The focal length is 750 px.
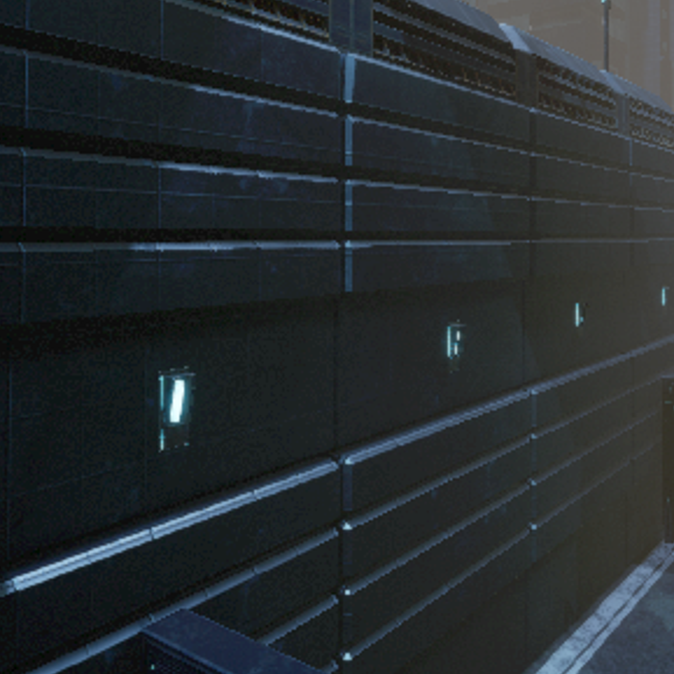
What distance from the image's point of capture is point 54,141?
763cm

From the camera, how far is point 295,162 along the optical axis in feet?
32.8

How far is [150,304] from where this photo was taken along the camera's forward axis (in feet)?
28.1

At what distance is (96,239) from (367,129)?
15.1 ft

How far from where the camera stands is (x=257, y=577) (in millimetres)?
10234

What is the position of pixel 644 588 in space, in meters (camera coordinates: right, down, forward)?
(8.11, 6.44, 20.05)

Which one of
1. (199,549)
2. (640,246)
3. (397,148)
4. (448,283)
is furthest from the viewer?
(640,246)

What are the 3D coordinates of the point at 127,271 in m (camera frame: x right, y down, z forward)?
(-2.22, -0.75, 8.29)

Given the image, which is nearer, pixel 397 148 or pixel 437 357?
pixel 397 148

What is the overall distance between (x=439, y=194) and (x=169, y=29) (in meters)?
5.77

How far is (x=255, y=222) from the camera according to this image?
955 cm

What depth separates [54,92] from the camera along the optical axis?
7.44m

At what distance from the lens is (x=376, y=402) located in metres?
12.1

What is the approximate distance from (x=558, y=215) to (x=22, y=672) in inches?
501

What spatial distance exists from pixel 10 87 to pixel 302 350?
5.13 meters

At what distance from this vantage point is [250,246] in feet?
31.4

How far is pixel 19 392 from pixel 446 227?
24.5ft

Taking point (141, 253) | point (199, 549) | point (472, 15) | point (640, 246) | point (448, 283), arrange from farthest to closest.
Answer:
point (640, 246)
point (472, 15)
point (448, 283)
point (199, 549)
point (141, 253)

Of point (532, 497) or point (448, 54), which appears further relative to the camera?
point (532, 497)

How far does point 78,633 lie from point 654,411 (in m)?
18.1

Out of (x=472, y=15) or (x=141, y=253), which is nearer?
(x=141, y=253)

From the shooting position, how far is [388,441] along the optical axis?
1222 centimetres

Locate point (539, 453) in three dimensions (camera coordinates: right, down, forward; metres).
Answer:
(4.38, 2.41, 16.16)
